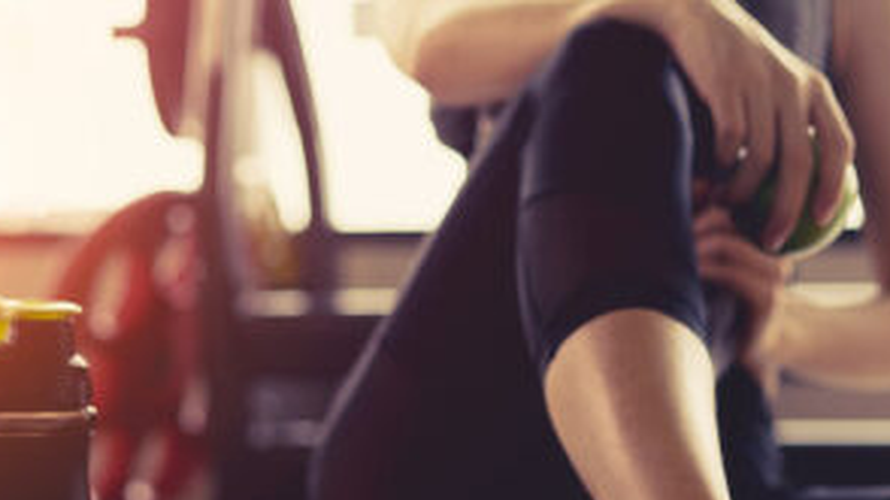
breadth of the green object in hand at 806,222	0.07 meters
